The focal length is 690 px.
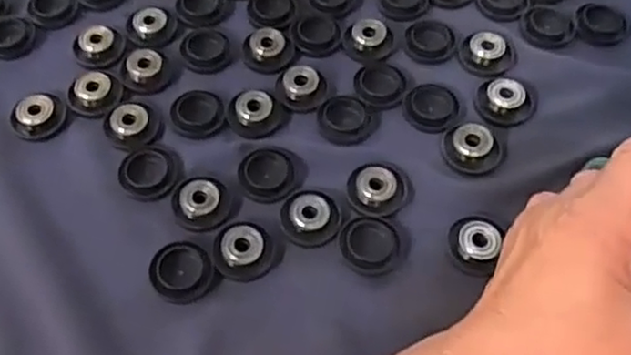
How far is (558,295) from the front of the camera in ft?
0.881

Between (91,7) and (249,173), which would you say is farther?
(91,7)

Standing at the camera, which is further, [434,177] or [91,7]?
[91,7]

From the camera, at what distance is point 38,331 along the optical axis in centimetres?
34.0

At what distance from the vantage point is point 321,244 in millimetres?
372

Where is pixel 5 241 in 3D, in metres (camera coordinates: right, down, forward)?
(-0.166, 0.035, 0.362)

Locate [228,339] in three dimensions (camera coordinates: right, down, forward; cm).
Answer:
(-4.4, 8.1, 34.5)

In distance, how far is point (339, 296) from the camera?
35.9 cm

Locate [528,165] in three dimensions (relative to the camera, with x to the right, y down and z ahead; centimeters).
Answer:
(12.1, -0.7, 40.2)

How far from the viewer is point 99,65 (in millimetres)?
424

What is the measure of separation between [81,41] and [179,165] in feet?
0.367

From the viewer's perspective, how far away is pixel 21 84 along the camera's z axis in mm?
420

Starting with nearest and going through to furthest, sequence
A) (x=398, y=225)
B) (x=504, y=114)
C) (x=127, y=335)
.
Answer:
(x=127, y=335) → (x=398, y=225) → (x=504, y=114)

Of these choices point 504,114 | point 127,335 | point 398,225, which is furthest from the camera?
point 504,114

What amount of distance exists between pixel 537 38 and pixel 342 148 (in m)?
0.154

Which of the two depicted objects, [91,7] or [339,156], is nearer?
[339,156]

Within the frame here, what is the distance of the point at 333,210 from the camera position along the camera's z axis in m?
0.380

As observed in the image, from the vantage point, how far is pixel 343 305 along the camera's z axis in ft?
1.168

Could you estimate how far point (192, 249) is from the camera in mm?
365

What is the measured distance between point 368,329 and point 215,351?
0.252 ft

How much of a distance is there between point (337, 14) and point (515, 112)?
0.131m

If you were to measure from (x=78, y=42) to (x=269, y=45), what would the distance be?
0.122 metres

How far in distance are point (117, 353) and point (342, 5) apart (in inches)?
10.37
